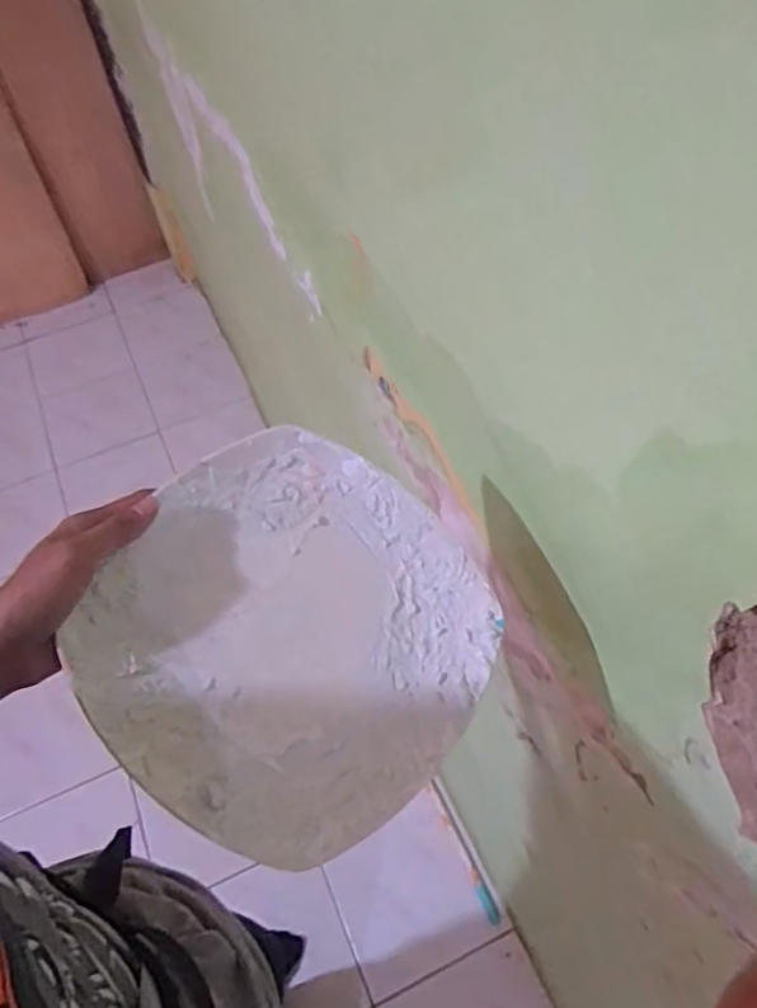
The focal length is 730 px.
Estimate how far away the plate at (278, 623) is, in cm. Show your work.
Endpoints: (404, 488), (158, 803)
Real size ≈ 24.7 cm
Size in the image = √((404 − 158)² + (803 − 488)²) = 400 px
Depth = focal length × real size / size in the image = 730 × 24.7 / 400 = 45.1 cm
